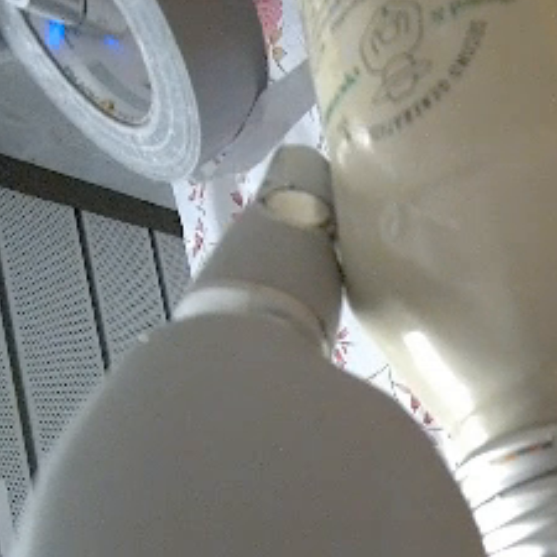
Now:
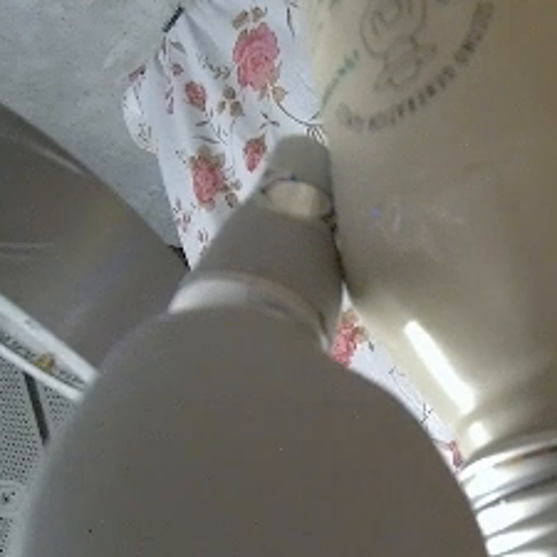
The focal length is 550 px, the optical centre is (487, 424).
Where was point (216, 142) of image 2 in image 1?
hidden
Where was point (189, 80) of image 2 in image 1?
hidden
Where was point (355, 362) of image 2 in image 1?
hidden
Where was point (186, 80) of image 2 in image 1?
hidden
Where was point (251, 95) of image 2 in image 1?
hidden
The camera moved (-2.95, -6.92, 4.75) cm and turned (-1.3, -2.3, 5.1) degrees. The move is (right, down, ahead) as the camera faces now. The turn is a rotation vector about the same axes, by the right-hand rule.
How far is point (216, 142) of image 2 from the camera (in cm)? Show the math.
In image 1: hidden, so can't triangulate
Estimated depth ≈ 77.0 cm
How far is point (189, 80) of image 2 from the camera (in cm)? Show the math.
In image 1: hidden, so can't triangulate
Estimated depth ≈ 79.3 cm
